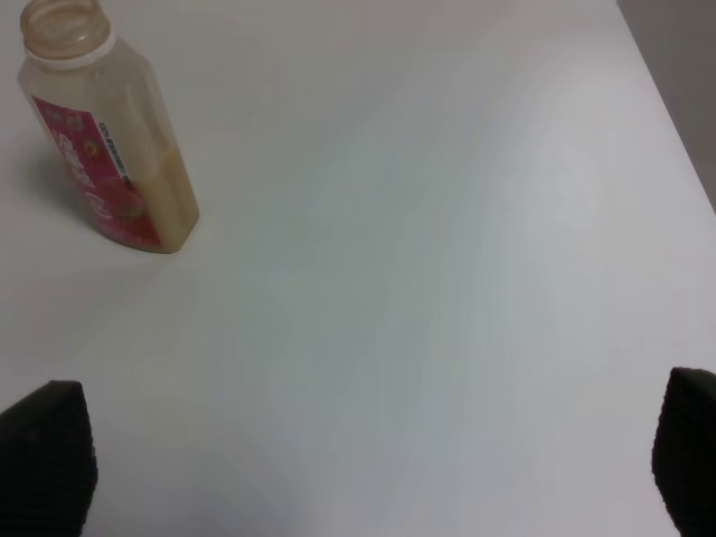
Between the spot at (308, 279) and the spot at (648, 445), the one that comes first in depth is the spot at (648, 445).
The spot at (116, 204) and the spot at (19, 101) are 20.6 cm apart.
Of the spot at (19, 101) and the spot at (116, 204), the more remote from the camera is the spot at (19, 101).
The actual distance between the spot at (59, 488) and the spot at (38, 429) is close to 1.3 cm.
